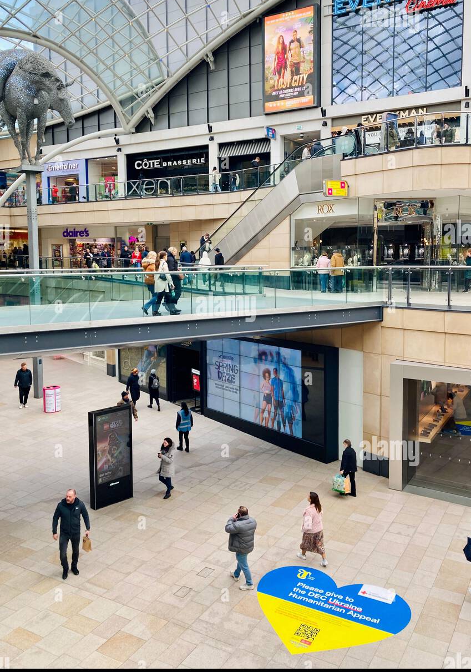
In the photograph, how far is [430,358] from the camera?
1408cm

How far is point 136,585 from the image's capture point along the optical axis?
9.83 metres

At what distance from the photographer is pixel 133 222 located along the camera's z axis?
3700 centimetres

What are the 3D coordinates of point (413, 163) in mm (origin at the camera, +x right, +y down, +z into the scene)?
(5170, -5011, 17543)

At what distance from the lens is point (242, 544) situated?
952 cm

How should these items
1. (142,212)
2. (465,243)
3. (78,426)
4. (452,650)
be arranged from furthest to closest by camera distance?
(142,212) → (465,243) → (78,426) → (452,650)

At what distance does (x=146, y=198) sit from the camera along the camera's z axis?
35473mm

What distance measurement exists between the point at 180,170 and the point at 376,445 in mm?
29405

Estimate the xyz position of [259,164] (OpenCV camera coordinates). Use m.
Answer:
(1.45, -10.41, 36.41)

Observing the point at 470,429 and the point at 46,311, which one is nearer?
the point at 46,311

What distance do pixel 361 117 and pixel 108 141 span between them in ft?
65.0

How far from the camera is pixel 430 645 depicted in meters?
8.32

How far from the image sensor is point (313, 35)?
106 feet

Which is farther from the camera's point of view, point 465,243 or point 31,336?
point 465,243

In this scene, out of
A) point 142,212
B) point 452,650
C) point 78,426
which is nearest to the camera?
point 452,650

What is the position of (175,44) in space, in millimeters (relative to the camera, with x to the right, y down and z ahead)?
(-3852, -18751, 38411)

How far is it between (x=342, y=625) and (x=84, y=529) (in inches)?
212

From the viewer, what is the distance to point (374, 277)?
1506 cm

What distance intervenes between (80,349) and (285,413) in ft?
25.7

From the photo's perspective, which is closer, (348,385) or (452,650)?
(452,650)

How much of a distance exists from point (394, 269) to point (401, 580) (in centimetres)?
759

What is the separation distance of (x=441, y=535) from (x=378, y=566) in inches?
79.8

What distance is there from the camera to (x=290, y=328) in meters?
13.7
